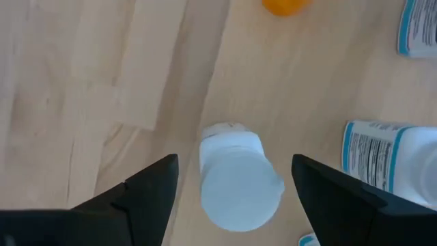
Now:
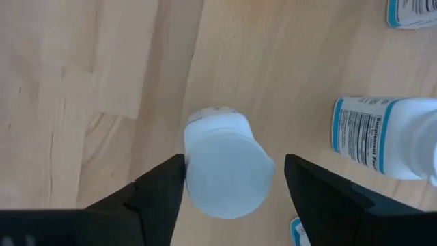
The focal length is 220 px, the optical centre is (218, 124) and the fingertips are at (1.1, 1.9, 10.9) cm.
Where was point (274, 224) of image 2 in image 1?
[283, 240]
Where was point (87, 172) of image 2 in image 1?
[104, 179]
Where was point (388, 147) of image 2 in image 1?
[398, 173]
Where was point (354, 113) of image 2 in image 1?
[365, 137]
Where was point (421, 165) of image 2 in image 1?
[431, 192]
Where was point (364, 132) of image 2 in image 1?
[375, 156]
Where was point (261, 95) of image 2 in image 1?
[274, 115]
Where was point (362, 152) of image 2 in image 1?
[372, 176]
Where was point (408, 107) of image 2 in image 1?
[418, 135]
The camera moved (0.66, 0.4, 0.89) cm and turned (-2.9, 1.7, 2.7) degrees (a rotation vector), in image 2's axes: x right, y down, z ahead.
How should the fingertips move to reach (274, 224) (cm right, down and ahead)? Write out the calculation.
Same point in image 1: (283, 240)
Lens distortion: small
Without the rotation = (283, 240) rotated by (2.9, -1.7, -2.7) degrees = (279, 222)
Shift in x = 279 - 274 = 5 px, too small to triangulate
Depth ≈ 19.5 cm
Right of the camera = (x - centre x) × depth / focal length = (274 - 218) × 19.5 / 220 = 5.0 cm
Down from the camera = (y - centre y) × depth / focal length = (224 - 124) × 19.5 / 220 = 8.9 cm
From the fingertips = (right, down, depth) - fingertips = (5.0, 8.9, 19.5) - (1.1, 1.9, 10.9) = (3.9, 7.0, 8.6) cm
Between the fingers? no
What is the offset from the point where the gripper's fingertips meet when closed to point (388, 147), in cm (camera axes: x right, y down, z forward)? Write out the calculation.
Same point in image 1: (398, 173)
Lens distortion: small
Without the rotation = (398, 173) rotated by (2.9, -1.7, -2.7) degrees = (388, 152)
Shift in y = 152 - 147 = 5 px, too small to triangulate
Depth ≈ 13.1 cm
Right of the camera ≈ 10.3 cm
Down from the camera ≈ 1.4 cm
From the fingertips = (right, down, depth) - fingertips = (10.3, 1.4, 13.1) - (1.1, 1.9, 10.9) = (9.2, -0.5, 2.2) cm
Between the fingers? no
